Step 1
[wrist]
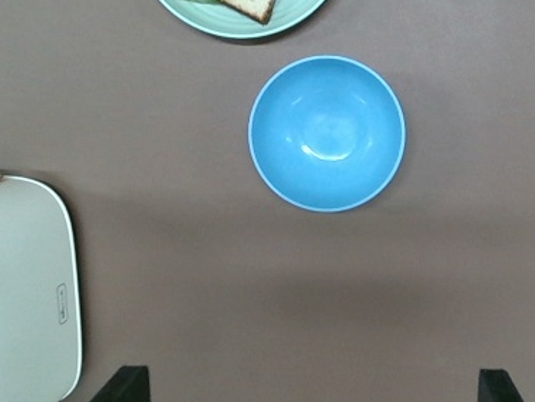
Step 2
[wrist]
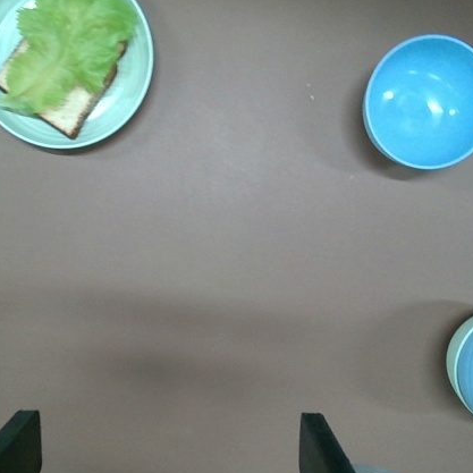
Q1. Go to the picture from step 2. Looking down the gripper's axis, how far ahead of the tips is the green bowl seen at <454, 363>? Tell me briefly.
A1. 31.1 centimetres.

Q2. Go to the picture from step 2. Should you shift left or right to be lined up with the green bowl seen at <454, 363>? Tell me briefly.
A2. Right, I think.

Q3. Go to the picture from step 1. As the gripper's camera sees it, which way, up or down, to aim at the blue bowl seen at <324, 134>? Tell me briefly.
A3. Up, in the image.

